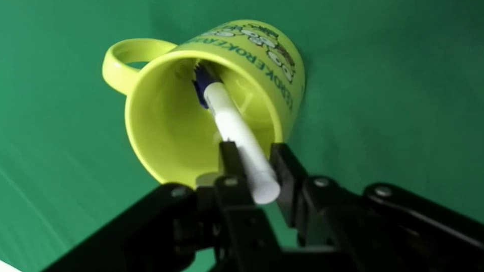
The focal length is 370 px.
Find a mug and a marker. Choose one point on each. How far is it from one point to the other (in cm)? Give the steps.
Mug: at (249, 51), depth ≈ 18.8 cm
Marker: at (214, 96), depth ≈ 21.3 cm
Offset in the image plane ≈ 2.7 cm
Depth offset = 21.3 − 18.8 = 2.5 cm
Total distance = √(offset in the image plane² + depth offset²) = √(2.7² + 2.5²) = 3.7 cm
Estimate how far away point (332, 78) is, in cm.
24.5
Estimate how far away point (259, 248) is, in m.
0.088
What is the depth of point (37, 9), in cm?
31.9
